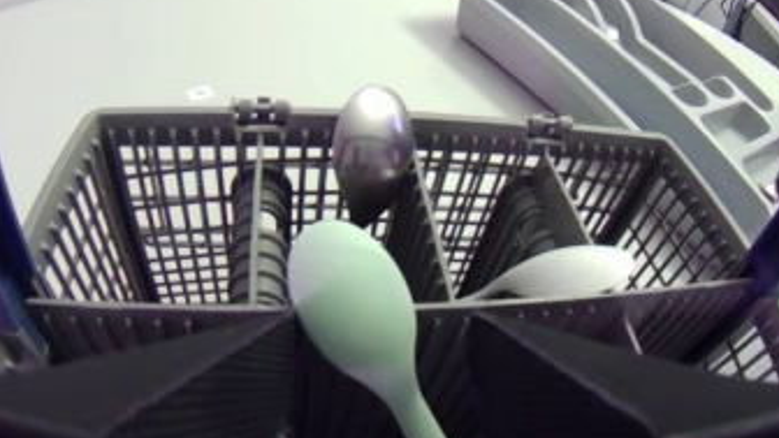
In OpenGL-style texture coordinates with v = 0 at the bottom of the image, which has the greater v, the white spoon at 557,272 or the metal spoon at 374,142?
(A) the metal spoon
(B) the white spoon
=> A
If someone who confuses left with right were asked to point at the object on the right here, which would they point at, the metal spoon at 374,142 or the white spoon at 557,272?
(A) the white spoon
(B) the metal spoon
=> B
Turning the image 90 degrees counterclockwise, in which half would the white spoon at 557,272 land, bottom or top?
(A) bottom
(B) top
=> B
